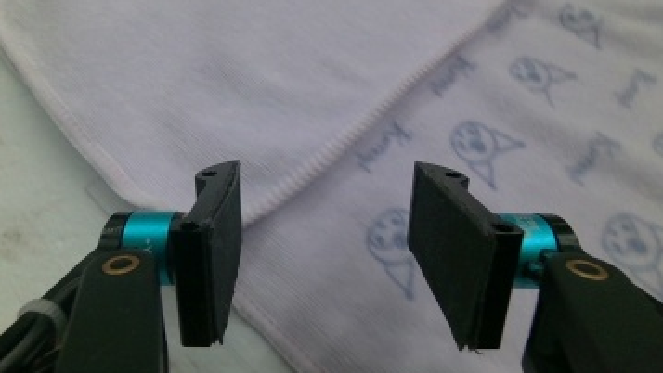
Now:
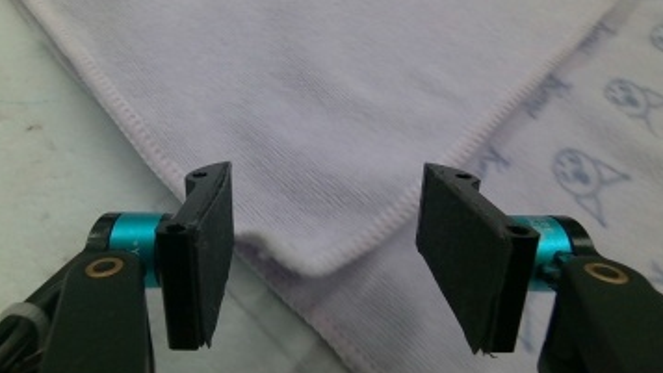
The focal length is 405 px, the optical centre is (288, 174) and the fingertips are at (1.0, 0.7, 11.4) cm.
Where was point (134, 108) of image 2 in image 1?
[65, 101]
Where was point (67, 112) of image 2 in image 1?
[15, 111]
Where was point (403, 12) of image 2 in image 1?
[323, 7]
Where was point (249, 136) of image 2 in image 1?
[169, 123]
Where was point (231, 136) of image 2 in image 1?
[153, 123]
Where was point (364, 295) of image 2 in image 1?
[261, 255]
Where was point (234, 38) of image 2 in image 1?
[164, 39]
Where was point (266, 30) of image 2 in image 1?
[194, 31]
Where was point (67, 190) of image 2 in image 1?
[11, 177]
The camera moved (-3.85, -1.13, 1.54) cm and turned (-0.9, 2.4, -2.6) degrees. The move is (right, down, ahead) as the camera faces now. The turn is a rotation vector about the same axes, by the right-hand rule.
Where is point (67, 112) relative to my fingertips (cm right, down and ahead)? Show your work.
Same point in image 1: (15, 111)
Lens distortion: small
Without the rotation = (15, 111) rotated by (0.9, -2.4, 2.6) degrees = (-8, 89)
Disparity in x = -8 - 67 = -75 px
Pixels from centre = -8 - 288 = -296 px
Depth = (focal length · move right - pixels from centre · move ahead) / disparity = (405 · (-3.85) - (-296) · 1.54) / (-75) = (-1559.25 - (-455.84)) / (-75) = -1103.41 / (-75) = 14.7 cm
Right of the camera = (x - centre x) · depth / focal length = (67 - 288) · 14.7 / 405 = -8.0 cm
Down from the camera = (y - centre y) · depth / focal length = (112 - 174) · 14.7 / 405 = -2.3 cm
From the fingertips = (right, down, depth) - fingertips = (-8.0, -2.3, 14.7) - (1.0, 0.7, 11.4) = (-9.0, -3.0, 3.3) cm
If I closed now, would that point be between the fingertips? no
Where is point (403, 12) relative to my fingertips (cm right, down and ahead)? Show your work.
Same point in image 1: (323, 7)
Lens distortion: small
Without the rotation = (323, 7) rotated by (0.9, -2.4, 2.6) degrees = (314, 1)
Disparity in x = 314 - 403 = -89 px
Pixels from centre = 314 - 288 = 26 px
Depth = (focal length · move right - pixels from centre · move ahead) / disparity = (405 · (-3.85) - 26 · 1.54) / (-89) = (-1559.25 - 40.04) / (-89) = -1599.29 / (-89) = 18.0 cm
Right of the camera = (x - centre x) · depth / focal length = (403 - 288) · 18.0 / 405 = 5.1 cm
Down from the camera = (y - centre y) · depth / focal length = (12 - 174) · 18.0 / 405 = -7.2 cm
From the fingertips = (right, down, depth) - fingertips = (5.1, -7.2, 18.0) - (1.0, 0.7, 11.4) = (4.1, -7.9, 6.6) cm
If I closed now, would that point be between the fingertips? no
